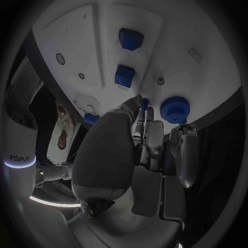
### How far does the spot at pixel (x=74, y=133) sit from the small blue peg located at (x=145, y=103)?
approx. 1.601 m

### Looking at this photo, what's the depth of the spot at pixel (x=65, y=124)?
approx. 1.077 m

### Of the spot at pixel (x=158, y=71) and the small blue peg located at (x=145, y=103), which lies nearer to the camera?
the spot at pixel (x=158, y=71)

